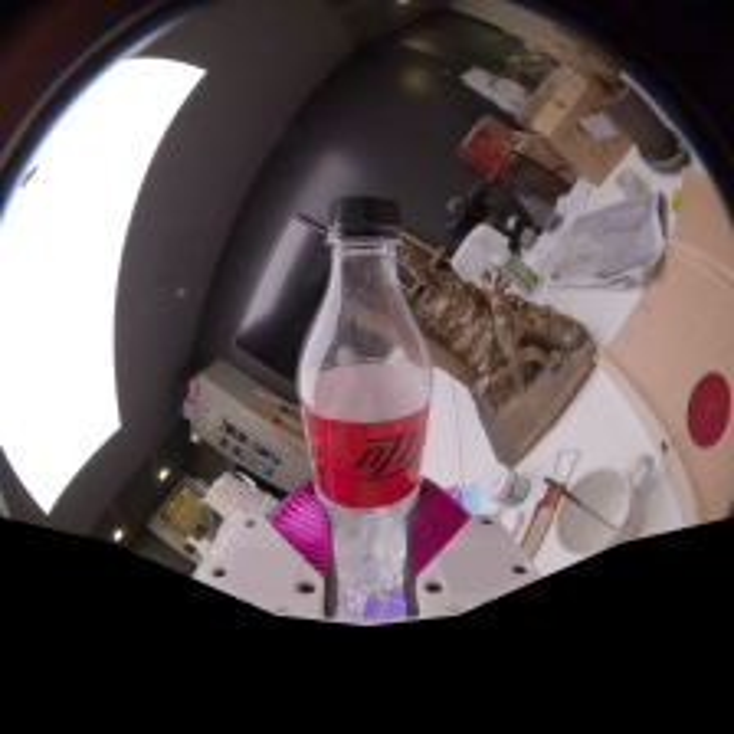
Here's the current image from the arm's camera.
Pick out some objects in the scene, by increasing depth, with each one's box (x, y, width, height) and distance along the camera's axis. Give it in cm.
- wooden handled tool: [521, 485, 43, 72]; 29.0 cm
- white plastic container: [462, 465, 69, 43]; 35.2 cm
- bronze sculpture: [400, 246, 196, 219]; 42.9 cm
- cardboard box: [459, 115, 59, 59]; 138.4 cm
- black monitor: [236, 216, 95, 167]; 250.4 cm

